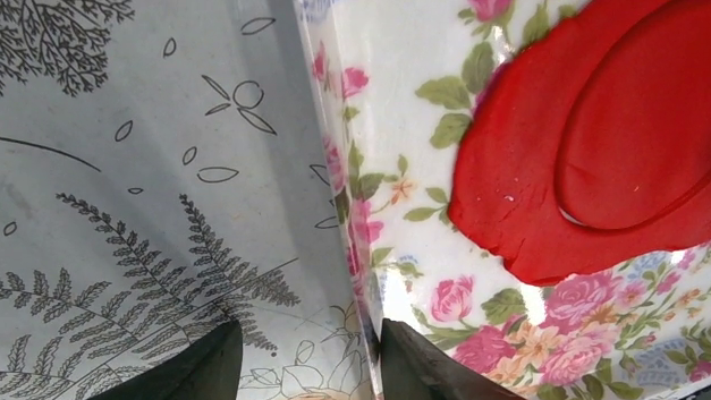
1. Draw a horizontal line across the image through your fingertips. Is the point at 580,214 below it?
Nope
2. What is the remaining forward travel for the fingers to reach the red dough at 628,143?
Approximately 0.035 m
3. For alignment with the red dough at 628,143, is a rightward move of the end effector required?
Yep
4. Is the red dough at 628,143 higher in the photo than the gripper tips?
Yep
